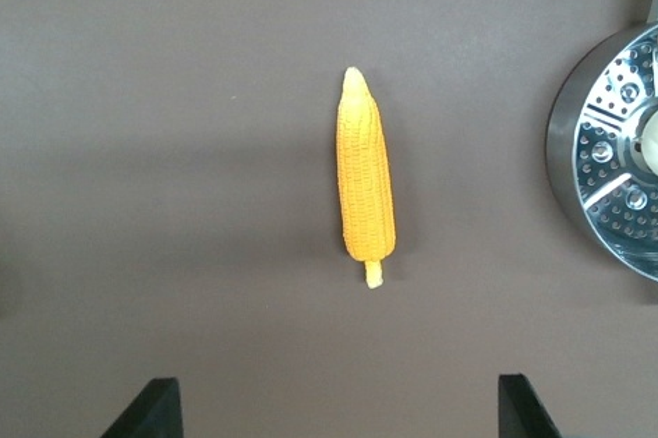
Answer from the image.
[INFO] wrist-cam TCP alignment to the corn: 1 millimeter right; 43 millimeters up.
[INFO] camera-to-corn distance: 491 millimeters.
